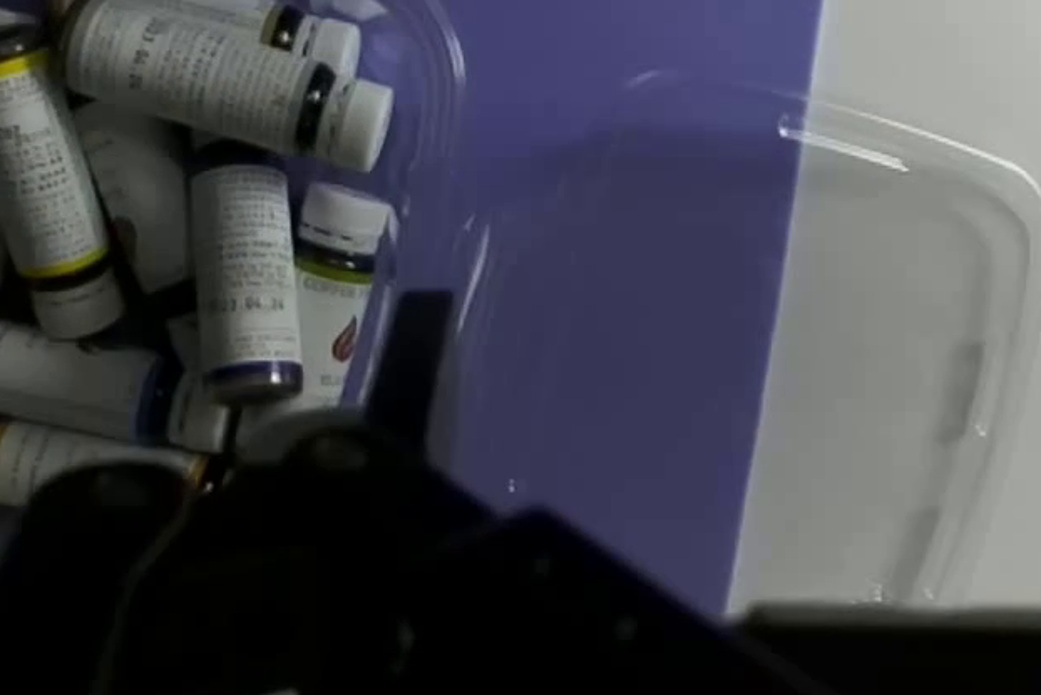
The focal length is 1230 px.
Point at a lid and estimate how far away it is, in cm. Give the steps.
Pixel: (345, 216)
Edges: (301, 206), (384, 233)
Span in pixels = sqrt((384 - 301)^2 + (233 - 206)^2) = 87 px
Physical span: about 2.2 cm
Distance = focal length * physical span / span in pixels = 1230 * 2.2 / 87 = 31.1 cm
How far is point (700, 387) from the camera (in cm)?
34.9
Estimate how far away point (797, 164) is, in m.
0.344
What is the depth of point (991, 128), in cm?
34.5
